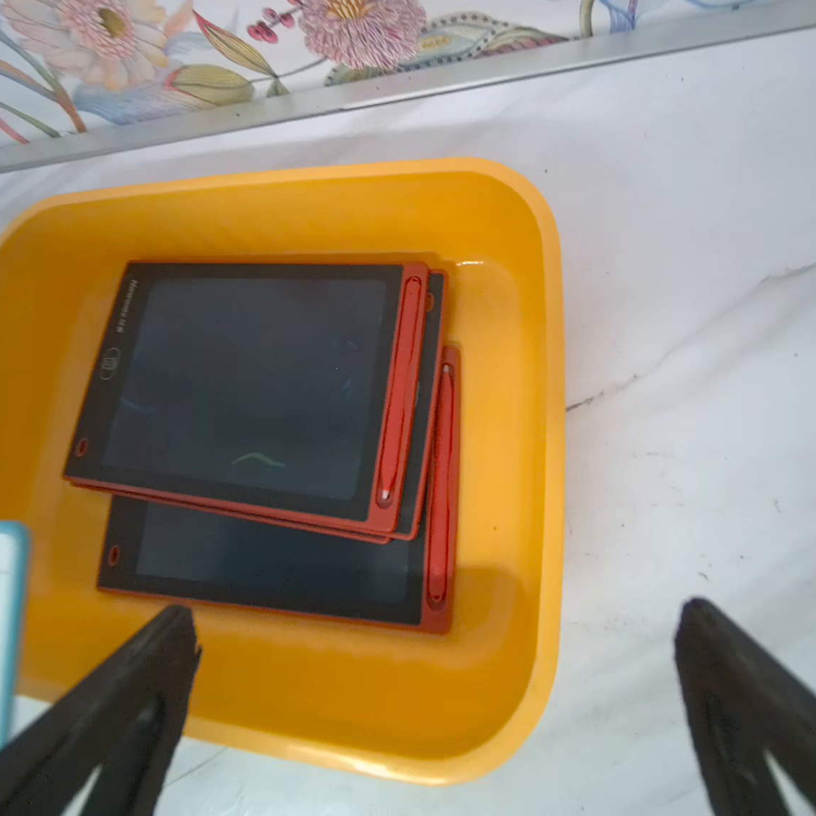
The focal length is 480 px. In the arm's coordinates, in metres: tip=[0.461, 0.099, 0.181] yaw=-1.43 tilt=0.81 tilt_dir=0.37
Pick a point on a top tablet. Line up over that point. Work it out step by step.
Top tablet: pixel (250, 394)
Spot straight below the gripper: (503, 581)
Offset right in the image ≈ -0.144 m
Offset up in the image ≈ 0.095 m
Image right, in the arm's axes = (cos(yaw), sin(yaw)) = (cos(-1.43), sin(-1.43)) = (0.140, -0.990)
Image up, in the arm's axes = (-sin(yaw), cos(yaw)) = (0.990, 0.140)
Move = offset right · image right + offset up · image up = -0.144 · (0.140, -0.990) + 0.095 · (0.990, 0.140) = (0.074, 0.156) m
Goal = tip + move = (0.461, 0.099) + (0.074, 0.156) = (0.535, 0.255) m
Length of the move = √(0.074² + 0.156²) = 0.173 m
Lined up already (within 0.02 m)? 0.173 ≥ 0.02, so no
